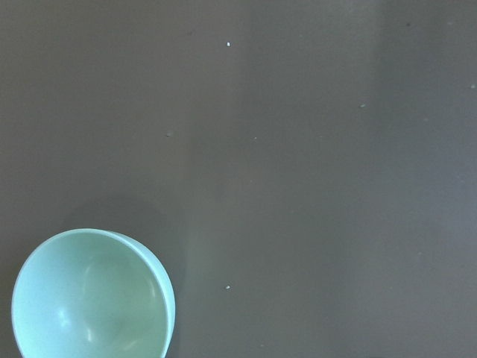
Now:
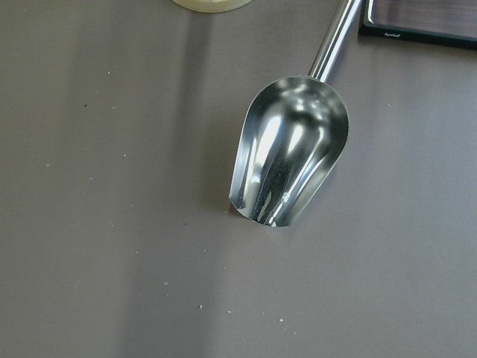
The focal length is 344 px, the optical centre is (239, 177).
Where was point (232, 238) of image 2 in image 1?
out of view
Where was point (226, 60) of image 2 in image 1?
out of view
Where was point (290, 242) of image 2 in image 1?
out of view
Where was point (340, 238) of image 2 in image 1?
out of view
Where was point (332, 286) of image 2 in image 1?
out of view
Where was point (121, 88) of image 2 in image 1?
out of view
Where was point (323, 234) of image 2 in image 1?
out of view
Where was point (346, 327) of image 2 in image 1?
out of view
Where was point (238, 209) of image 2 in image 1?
out of view
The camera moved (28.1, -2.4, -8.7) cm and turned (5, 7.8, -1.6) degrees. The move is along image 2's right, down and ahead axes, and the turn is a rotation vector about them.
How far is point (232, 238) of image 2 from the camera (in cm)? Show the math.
Match in image 1: out of view, so can't triangulate
Estimated depth ≈ 35.7 cm
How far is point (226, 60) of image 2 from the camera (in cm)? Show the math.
Match in image 1: out of view, so can't triangulate
Estimated depth ≈ 37.8 cm
